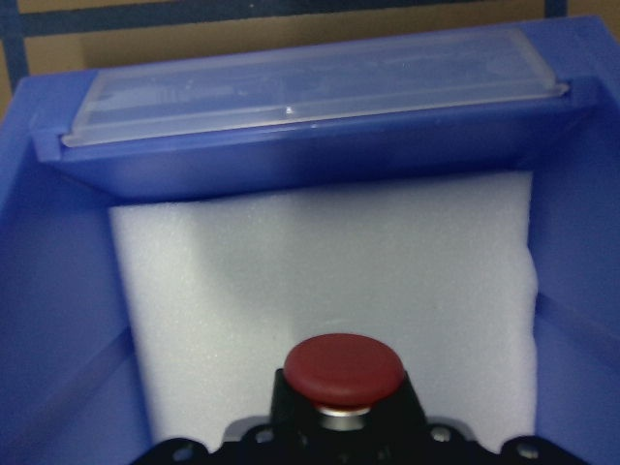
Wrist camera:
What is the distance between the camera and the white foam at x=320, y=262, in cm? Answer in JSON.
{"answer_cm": 18.6}

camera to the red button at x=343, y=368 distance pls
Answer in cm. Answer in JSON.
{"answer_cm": 14.0}

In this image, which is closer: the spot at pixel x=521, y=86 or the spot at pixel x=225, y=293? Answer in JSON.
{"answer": "spot at pixel x=521, y=86"}

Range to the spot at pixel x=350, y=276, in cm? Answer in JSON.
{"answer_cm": 18.7}

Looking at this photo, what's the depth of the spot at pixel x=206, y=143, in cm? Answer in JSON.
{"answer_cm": 14.4}

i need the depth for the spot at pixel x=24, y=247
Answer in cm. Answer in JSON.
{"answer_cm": 13.5}

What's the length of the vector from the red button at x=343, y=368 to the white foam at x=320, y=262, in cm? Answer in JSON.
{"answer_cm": 5.6}

